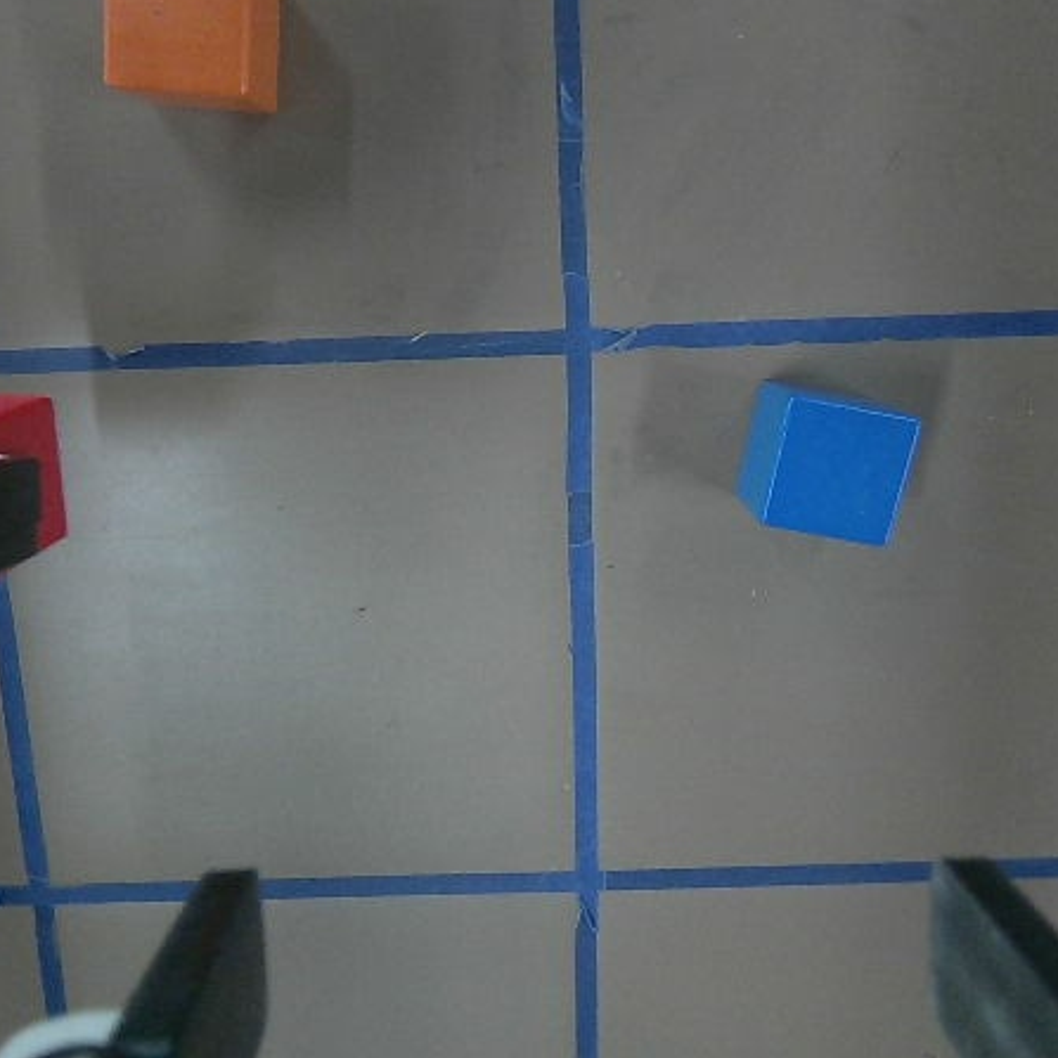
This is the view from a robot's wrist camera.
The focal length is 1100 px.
Quick one: is the blue block under 3 cm wide?
=> No
How far off is the blue block from whoever took this picture, in centimeters? Leave out the unit.
=> 39.7
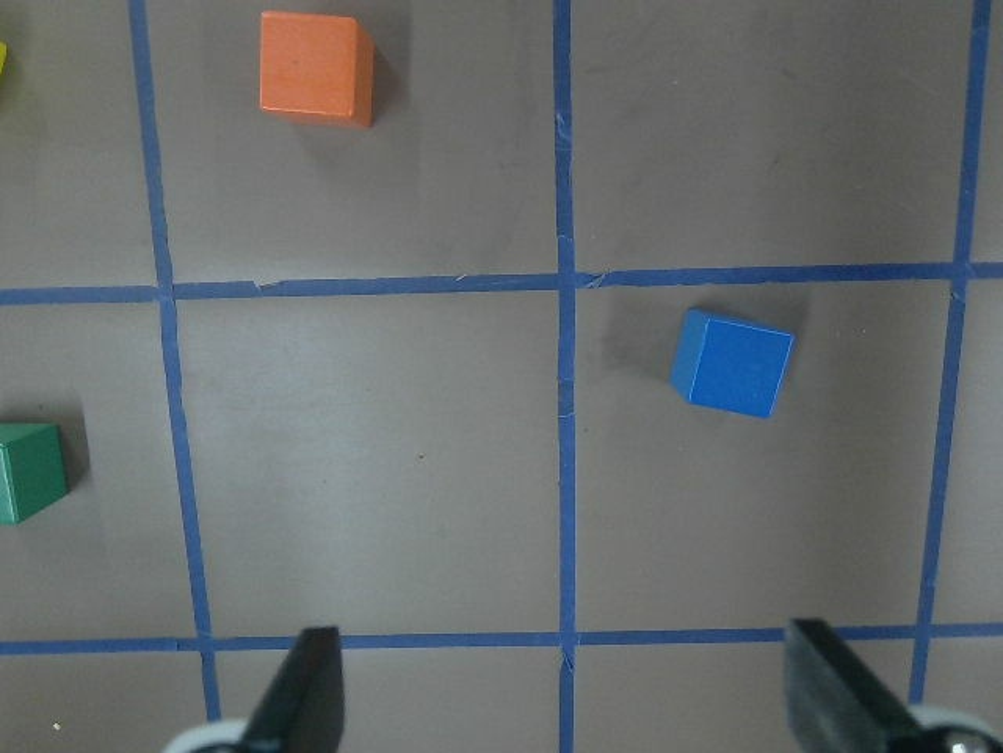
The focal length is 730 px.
How far off is the blue block from whoever took this picture, in centimeters? Leave out the unit.
=> 39.9
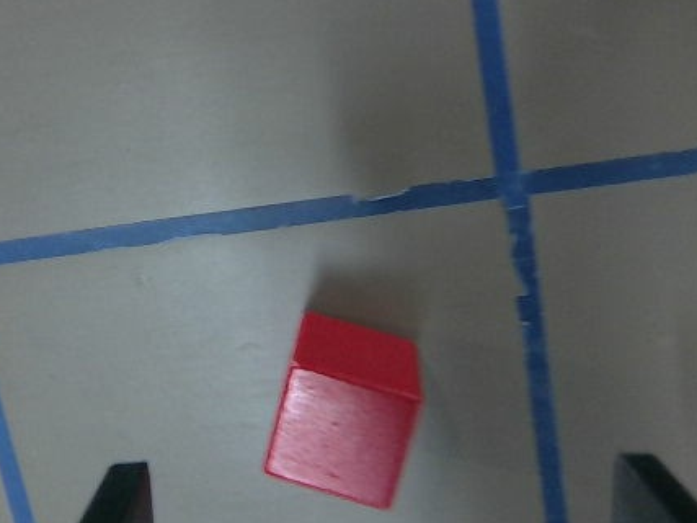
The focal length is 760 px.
How far off is the red block from whoever took this picture, in centimeters? Leave out the unit.
=> 25.2
